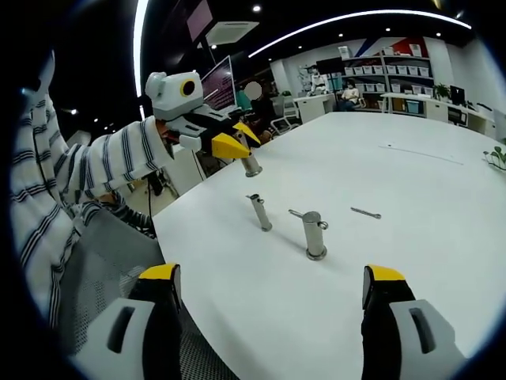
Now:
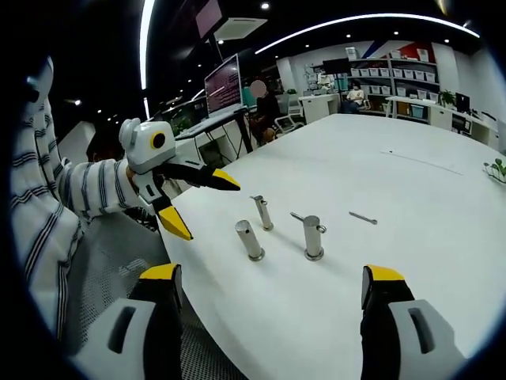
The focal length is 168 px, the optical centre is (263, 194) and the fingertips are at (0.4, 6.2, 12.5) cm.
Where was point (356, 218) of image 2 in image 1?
[358, 213]
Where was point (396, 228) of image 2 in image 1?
[399, 221]
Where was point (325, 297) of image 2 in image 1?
[327, 298]
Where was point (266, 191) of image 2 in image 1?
[262, 190]
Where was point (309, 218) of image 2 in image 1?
[309, 215]
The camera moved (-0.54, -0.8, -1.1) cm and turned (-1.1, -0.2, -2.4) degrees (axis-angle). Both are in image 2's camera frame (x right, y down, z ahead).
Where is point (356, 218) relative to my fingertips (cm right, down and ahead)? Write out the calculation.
In image 1: (358, 213)
Lens distortion: too large to triangulate
Estimated depth ≈ 24.2 cm
Right of the camera ≈ 15.2 cm
Down from the camera ≈ 4.0 cm
Offset = (right, down, depth) - fingertips = (15.2, 4.0, 24.2) - (0.4, 6.2, 12.5) = (14.8, -2.2, 11.7) cm
Is that point where the fingertips would close? no
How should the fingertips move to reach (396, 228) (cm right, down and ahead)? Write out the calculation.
In image 1: (399, 221)
Lens distortion: too large to triangulate
Estimated depth ≈ 19.6 cm
Right of the camera ≈ 20.6 cm
Down from the camera ≈ 5.3 cm
Offset = (right, down, depth) - fingertips = (20.6, 5.3, 19.6) - (0.4, 6.2, 12.5) = (20.2, -0.9, 7.1) cm
Is that point where the fingertips would close? no
